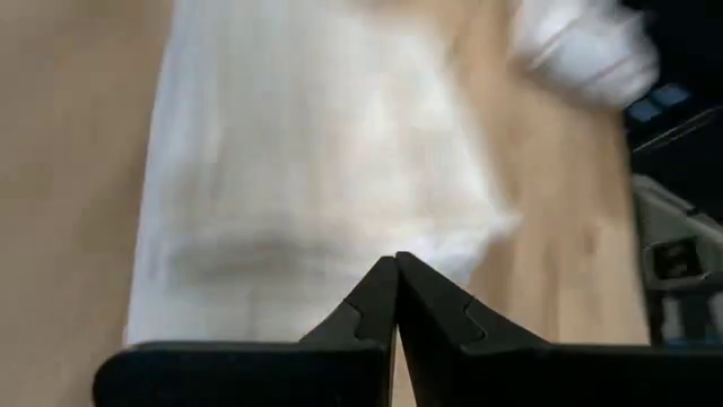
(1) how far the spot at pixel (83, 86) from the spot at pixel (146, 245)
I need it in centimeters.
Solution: 11.2 cm
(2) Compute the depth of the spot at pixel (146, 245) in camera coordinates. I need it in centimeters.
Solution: 18.7 cm
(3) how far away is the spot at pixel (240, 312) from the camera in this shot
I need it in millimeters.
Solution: 185 mm
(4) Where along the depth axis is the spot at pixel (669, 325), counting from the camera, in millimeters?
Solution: 305 mm
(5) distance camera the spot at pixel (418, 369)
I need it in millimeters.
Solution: 79 mm
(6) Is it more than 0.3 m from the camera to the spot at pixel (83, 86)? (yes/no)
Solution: no
